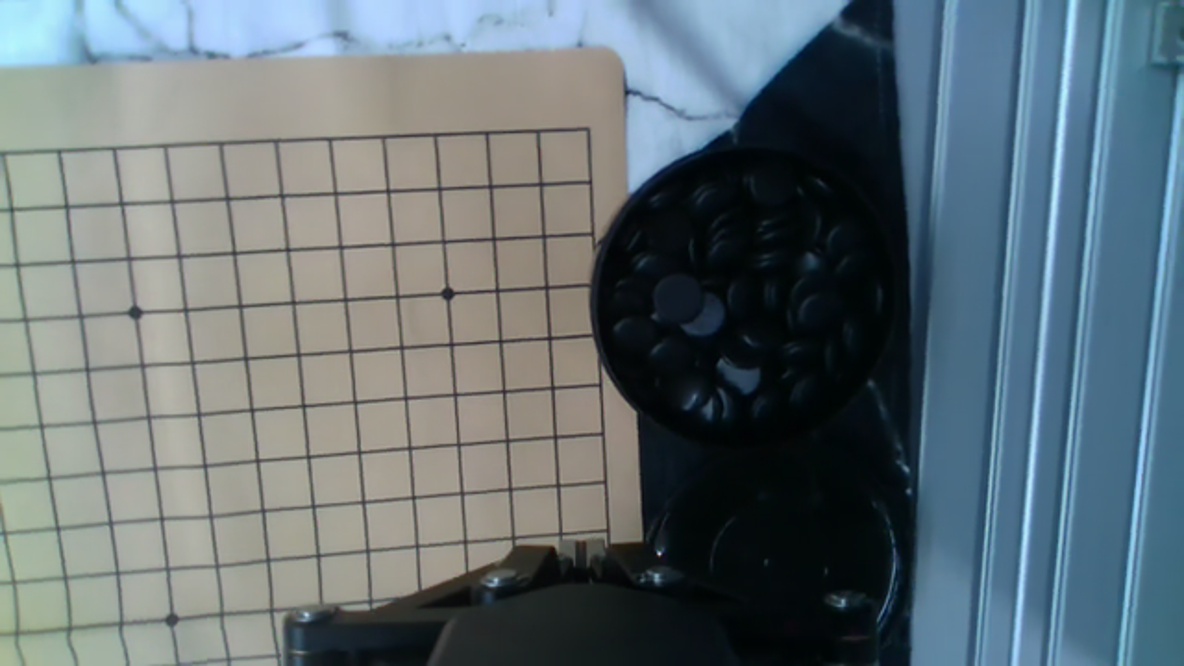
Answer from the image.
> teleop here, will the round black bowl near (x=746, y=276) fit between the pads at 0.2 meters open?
Yes
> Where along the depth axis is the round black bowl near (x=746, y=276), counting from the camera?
Roughly 351 millimeters
